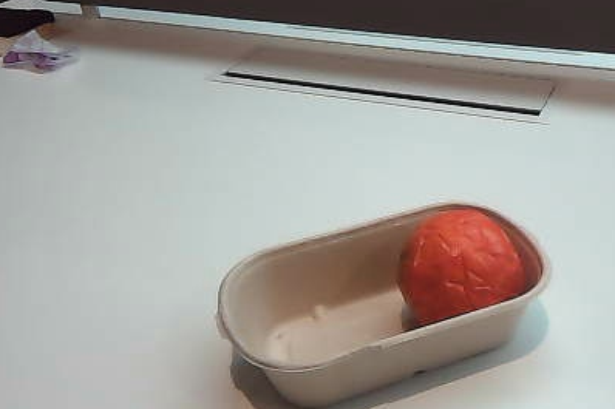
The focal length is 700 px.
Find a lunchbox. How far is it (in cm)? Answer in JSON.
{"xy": [314, 310], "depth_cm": 45.0}
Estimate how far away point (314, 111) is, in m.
0.72
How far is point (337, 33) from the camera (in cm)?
89.1
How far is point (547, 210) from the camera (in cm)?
55.0
